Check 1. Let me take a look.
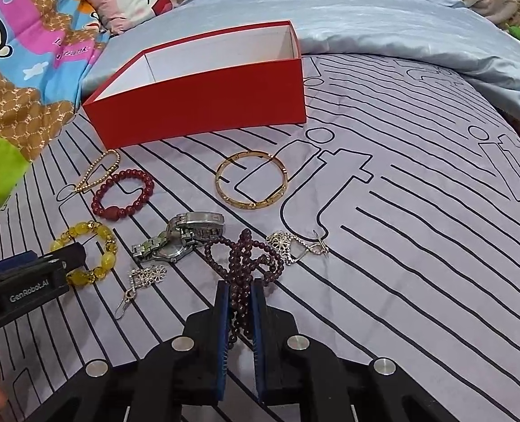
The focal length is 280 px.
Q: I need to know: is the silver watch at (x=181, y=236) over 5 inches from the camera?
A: yes
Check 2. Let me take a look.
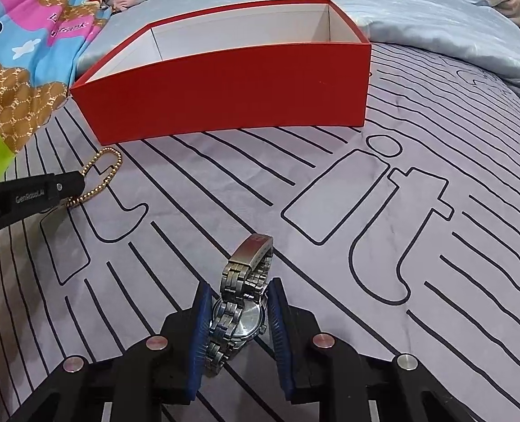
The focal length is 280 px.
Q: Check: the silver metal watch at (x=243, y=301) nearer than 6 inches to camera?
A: yes
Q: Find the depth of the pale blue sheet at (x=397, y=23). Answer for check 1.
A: approx. 16 inches
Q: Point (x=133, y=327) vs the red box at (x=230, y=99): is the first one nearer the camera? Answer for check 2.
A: yes
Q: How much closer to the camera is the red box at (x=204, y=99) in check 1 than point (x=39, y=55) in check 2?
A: 4 inches
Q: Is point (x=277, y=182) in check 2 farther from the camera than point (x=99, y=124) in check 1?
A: no
